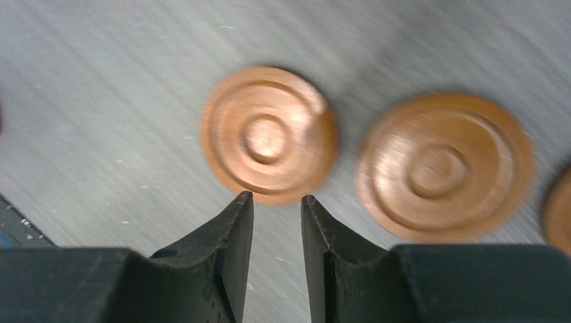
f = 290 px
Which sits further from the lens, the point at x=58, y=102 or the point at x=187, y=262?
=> point at x=58, y=102
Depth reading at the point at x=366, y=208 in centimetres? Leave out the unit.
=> 21.7
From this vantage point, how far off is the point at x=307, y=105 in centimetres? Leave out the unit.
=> 20.9
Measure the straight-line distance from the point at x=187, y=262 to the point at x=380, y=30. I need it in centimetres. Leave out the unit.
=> 18.5
